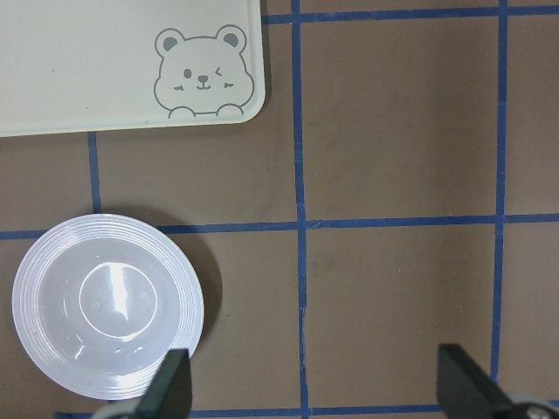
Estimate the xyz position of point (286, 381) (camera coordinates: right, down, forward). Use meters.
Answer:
(0.007, 0.218, 0.514)

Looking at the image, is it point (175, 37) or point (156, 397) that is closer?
point (156, 397)

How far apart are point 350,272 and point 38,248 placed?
365mm

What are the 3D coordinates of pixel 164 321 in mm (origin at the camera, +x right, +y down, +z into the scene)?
(-141, 136, 492)

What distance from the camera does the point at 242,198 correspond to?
1.602 feet

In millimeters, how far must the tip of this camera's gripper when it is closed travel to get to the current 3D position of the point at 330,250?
338

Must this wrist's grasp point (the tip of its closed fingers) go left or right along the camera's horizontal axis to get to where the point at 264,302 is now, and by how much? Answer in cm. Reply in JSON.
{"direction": "left", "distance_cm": 3.3}

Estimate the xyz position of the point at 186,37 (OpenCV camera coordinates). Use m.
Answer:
(-0.109, -0.198, 0.465)

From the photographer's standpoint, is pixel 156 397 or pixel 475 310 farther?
pixel 475 310

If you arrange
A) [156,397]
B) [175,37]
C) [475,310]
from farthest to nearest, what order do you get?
[475,310] → [175,37] → [156,397]

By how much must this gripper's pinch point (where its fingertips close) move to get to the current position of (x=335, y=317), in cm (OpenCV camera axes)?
(5.6, 7.6, 34.3)

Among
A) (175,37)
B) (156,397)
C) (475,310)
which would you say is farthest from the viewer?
(475,310)

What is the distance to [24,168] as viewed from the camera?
48.7 centimetres

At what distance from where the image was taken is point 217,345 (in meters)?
0.510

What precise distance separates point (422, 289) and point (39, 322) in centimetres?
46.0

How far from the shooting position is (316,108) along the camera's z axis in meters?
0.475

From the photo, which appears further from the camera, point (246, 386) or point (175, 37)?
point (246, 386)

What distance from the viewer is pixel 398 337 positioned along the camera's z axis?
1.658 ft

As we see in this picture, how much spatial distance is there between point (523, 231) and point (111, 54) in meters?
0.530

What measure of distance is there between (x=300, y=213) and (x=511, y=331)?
30.1 cm

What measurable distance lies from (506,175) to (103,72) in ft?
1.600

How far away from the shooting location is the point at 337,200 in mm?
487

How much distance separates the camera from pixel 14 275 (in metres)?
0.504

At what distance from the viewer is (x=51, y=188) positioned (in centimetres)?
49.0

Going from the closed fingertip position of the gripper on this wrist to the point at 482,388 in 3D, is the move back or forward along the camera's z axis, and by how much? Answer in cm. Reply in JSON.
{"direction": "back", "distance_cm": 4.5}

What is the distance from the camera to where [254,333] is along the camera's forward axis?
50.7 cm

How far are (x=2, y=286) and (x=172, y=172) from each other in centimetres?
26.2
